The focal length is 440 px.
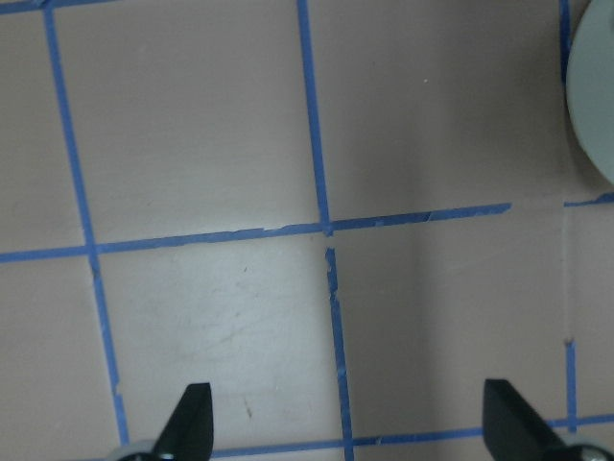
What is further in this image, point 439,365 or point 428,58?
point 439,365

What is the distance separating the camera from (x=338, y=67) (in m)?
0.452

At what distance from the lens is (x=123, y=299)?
491 millimetres

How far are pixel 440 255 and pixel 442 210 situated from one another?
49mm

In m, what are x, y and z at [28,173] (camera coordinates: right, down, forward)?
(-0.303, -0.060, 0.473)

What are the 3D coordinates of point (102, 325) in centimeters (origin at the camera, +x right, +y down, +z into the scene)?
(-23.4, 10.7, 49.6)

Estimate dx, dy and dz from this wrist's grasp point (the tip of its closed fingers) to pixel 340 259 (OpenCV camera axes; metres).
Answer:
(0.019, -0.026, 0.320)

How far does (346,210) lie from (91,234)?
0.278m

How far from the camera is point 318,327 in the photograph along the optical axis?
0.492 meters

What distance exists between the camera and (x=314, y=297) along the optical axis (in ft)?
1.598

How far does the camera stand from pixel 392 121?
18.07 inches

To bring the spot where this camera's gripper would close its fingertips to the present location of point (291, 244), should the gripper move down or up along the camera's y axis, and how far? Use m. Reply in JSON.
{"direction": "up", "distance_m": 0.043}

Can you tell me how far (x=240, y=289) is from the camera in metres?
0.487

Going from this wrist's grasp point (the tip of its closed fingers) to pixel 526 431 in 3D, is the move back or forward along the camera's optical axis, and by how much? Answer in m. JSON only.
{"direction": "back", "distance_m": 0.045}

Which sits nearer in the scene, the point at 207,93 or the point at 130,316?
the point at 207,93

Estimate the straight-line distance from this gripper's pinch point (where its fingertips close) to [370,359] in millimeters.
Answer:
351

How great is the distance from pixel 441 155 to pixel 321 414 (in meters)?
0.317

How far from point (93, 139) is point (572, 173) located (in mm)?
504

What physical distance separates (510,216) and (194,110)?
35.1 cm

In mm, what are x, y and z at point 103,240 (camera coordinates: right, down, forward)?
(-226, 12, 482)

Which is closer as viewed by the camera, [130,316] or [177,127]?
[177,127]

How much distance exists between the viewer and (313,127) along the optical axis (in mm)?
461

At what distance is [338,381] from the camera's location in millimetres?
500

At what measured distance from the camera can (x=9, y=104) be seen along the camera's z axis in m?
0.463

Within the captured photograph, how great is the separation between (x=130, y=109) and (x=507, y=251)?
1.395 feet
